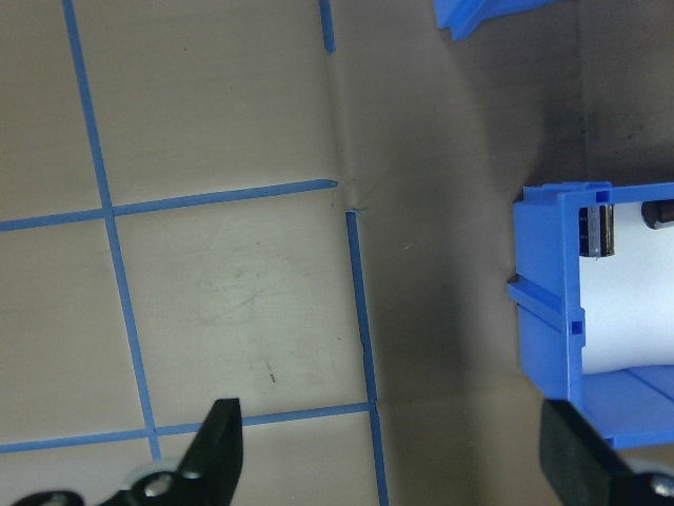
Would you say the spot at pixel 42,61 sits under 22 centimeters away from the camera? (yes/no)
No

Where along the depth axis is the spot at pixel 72,335, counting from the camera? Reply in plain English.
That's 50.2 centimeters.

Does the gap between the lens and the spot at pixel 616,147 exceed 80 centimeters? (yes/no)
No

distance camera the spot at pixel 573,138
Reply in plain English.
47.0 centimeters from the camera.

What depth would a depth sensor at the camera report for the spot at pixel 404,393? Reply in plain English.
The camera is 51.0 centimeters from the spot at pixel 404,393.

Please compute the straight-line distance between the spot at pixel 20,169 and the spot at pixel 573,138. Reply in plain English.
About 53.9 centimeters, straight-line.

What's the distance from my viewpoint to the spot at pixel 515,78? Reply in plain English.
I'd say 46.1 centimeters.

From the camera's point of view, is the spot at pixel 20,169 more than 80 centimeters away? (yes/no)
No

